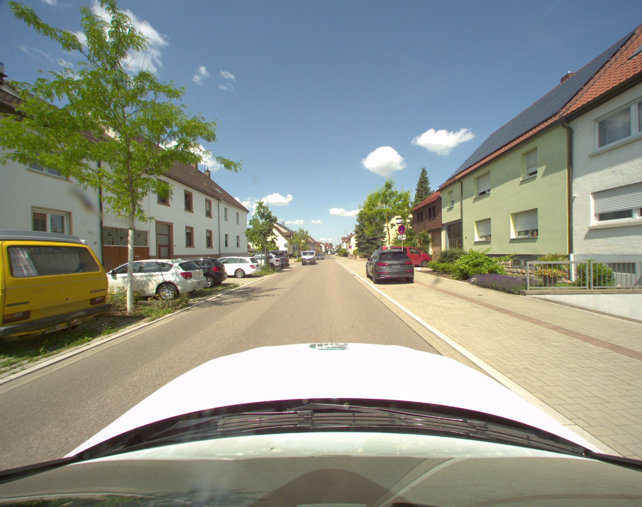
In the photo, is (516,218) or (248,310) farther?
(516,218)

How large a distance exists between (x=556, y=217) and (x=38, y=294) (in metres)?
16.5

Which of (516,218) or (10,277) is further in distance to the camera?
(516,218)

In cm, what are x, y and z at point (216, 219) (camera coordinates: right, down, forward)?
(-1169, -348, 2585)

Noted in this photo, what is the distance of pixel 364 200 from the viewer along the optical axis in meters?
18.0

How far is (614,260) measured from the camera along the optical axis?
27.7 feet

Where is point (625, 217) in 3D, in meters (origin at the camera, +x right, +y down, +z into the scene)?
(10.30, -1.16, 8.26)

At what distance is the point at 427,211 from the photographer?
2480 centimetres

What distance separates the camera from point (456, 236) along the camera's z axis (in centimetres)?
1958

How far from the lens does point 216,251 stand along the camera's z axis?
84.2ft

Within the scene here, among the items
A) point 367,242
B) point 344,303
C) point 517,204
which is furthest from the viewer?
point 367,242

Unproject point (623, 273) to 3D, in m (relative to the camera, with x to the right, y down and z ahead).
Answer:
(10.21, 0.72, 8.24)

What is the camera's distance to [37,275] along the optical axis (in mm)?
4088

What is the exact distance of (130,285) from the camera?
323 inches

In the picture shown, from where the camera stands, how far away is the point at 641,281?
7.75 meters

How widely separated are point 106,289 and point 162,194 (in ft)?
14.0

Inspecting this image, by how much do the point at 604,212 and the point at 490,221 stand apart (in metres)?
6.29

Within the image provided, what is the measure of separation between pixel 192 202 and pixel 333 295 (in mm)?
18384

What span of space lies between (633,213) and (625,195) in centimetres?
67

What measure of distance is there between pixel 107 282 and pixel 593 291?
43.1 ft

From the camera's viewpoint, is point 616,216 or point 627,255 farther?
point 616,216

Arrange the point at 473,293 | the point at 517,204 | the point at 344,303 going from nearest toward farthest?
the point at 344,303 → the point at 473,293 → the point at 517,204

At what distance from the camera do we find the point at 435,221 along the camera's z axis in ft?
75.1
